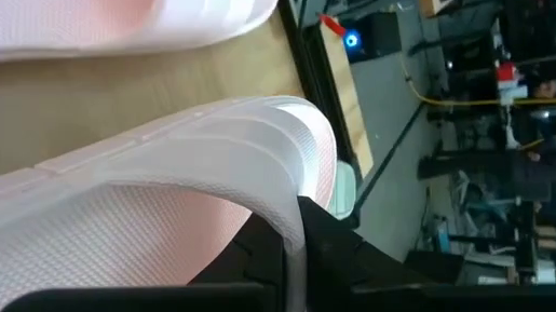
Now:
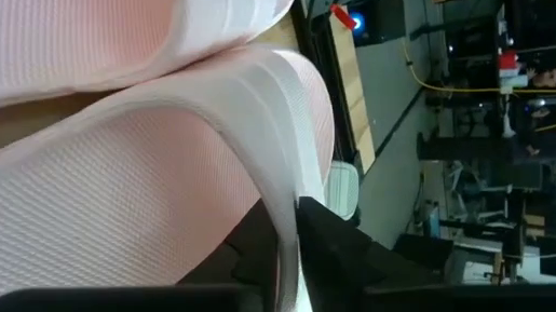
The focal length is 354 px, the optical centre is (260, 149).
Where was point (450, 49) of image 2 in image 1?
[449, 64]
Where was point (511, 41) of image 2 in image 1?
[508, 54]
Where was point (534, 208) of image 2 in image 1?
[545, 220]
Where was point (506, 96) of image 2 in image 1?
[507, 108]
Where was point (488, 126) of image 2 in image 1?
[492, 139]
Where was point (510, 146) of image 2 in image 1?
[515, 157]
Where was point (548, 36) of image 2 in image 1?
[545, 47]
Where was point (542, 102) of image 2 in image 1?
[546, 113]
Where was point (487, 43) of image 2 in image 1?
[485, 57]
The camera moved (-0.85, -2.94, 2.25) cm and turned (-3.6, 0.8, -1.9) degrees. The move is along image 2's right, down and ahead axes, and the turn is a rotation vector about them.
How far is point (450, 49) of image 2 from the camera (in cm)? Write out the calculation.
Match in image 1: (449, 64)
Lens distortion: small
With the camera's turn undone = (449, 64) rotated by (3.6, -0.8, 1.9) degrees = (449, 47)
Disparity in y = 47 - 49 = -2 px, too small to triangulate
Depth by eye ~ 391.8 cm
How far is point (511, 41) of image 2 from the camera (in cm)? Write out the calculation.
Match in image 1: (508, 54)
Lens distortion: small
With the camera's turn undone = (508, 54) rotated by (3.6, -0.8, 1.9) degrees = (509, 39)
Disparity in x = 509 - 511 = -2 px, too small to triangulate
Depth by eye ~ 351.0 cm
